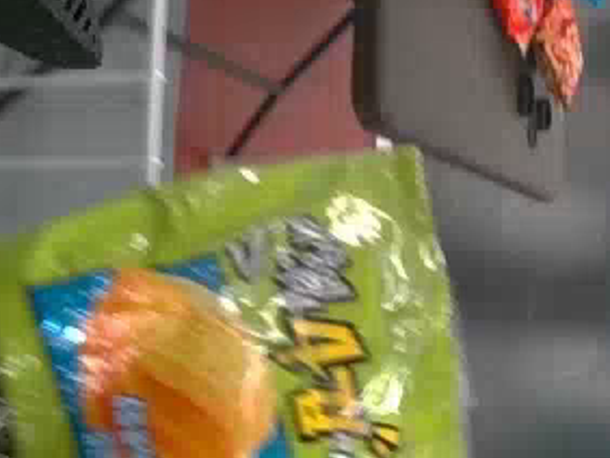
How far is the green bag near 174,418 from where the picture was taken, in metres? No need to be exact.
roughly 0.20 metres

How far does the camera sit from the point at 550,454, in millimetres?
roughly 4180 millimetres

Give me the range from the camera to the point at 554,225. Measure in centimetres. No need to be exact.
roughly 420 centimetres

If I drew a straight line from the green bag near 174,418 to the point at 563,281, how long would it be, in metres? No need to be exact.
roughly 4.34 metres

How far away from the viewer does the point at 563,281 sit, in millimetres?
roughly 4312 millimetres

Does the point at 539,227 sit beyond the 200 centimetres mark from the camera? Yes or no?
yes

